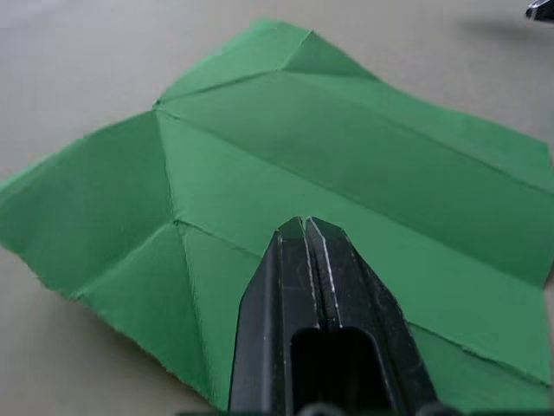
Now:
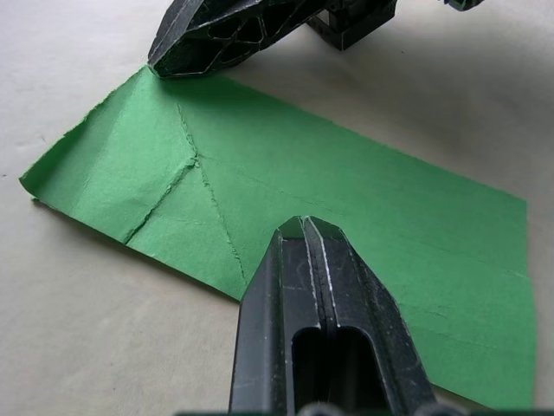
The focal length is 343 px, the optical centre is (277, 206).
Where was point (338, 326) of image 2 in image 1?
on the gripper
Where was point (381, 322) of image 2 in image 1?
on the gripper
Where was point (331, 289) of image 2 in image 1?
on the gripper
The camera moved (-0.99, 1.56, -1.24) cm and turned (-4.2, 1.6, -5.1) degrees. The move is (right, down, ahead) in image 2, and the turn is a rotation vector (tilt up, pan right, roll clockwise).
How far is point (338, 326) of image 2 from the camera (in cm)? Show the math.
In image 1: it moves with the camera, so can't triangulate
Estimated depth ≈ 5.8 cm
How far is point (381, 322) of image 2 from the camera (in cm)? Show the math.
In image 1: it moves with the camera, so can't triangulate
Estimated depth ≈ 6.0 cm
